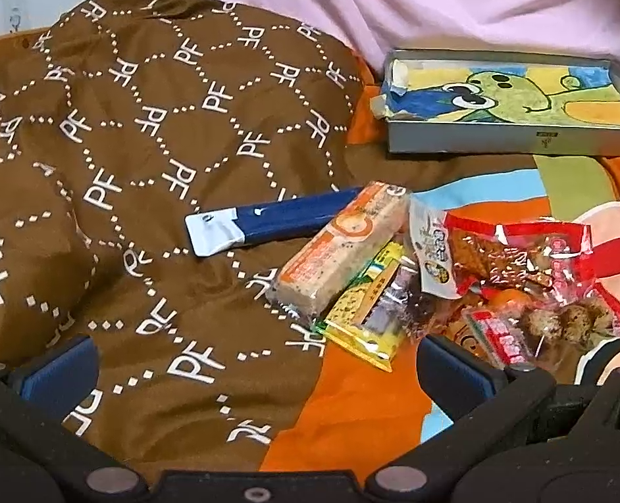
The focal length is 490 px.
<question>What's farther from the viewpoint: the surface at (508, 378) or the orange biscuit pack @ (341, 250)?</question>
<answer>The orange biscuit pack @ (341, 250).</answer>
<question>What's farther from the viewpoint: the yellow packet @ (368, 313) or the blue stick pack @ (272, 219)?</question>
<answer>The blue stick pack.</answer>
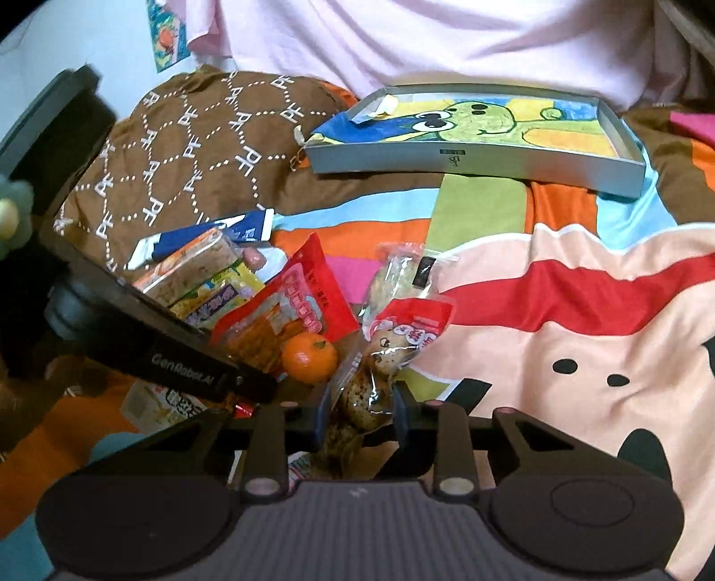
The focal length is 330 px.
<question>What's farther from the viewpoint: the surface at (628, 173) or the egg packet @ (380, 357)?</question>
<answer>The surface at (628, 173).</answer>
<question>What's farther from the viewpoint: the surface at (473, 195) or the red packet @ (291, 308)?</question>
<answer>The surface at (473, 195).</answer>
